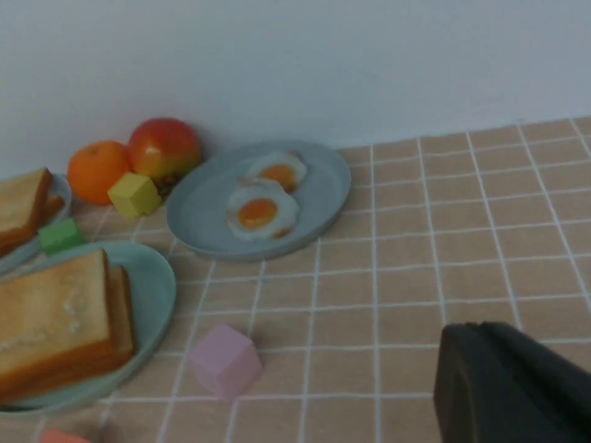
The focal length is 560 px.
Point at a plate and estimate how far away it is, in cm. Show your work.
Pixel: (201, 192)
Edge pixels: (167, 223), (351, 180)
Apparent size = √((351 - 167)² + (223 - 180)²) = 189 px
Actual size ≈ 18.3 cm
Distance from the camera = focal length · actual size / apparent size = 560 · 18.3 / 189 = 54.2 cm
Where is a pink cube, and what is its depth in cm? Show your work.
Pixel: (226, 360)
Edge pixels: (203, 338), (249, 386)
Apparent size = √((249 - 203)² + (386 - 338)²) = 66 px
Actual size ≈ 4.6 cm
Distance from the camera = focal length · actual size / apparent size = 560 · 4.6 / 66 = 39.0 cm
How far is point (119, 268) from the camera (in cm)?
50.4
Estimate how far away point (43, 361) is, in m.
0.39
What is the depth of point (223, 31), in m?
0.56
